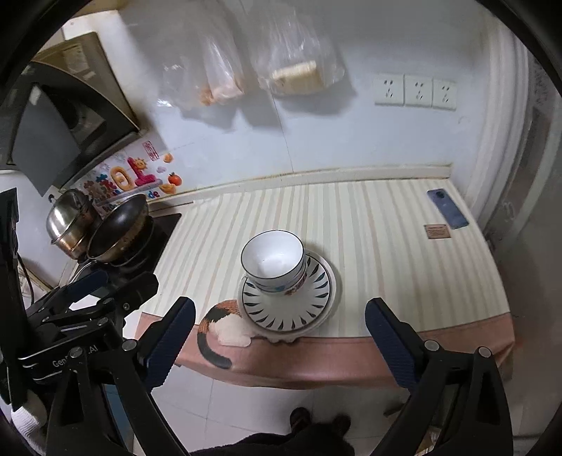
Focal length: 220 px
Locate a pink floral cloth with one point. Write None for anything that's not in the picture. None
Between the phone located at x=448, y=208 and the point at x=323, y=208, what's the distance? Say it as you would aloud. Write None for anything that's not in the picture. thirty-six centimetres
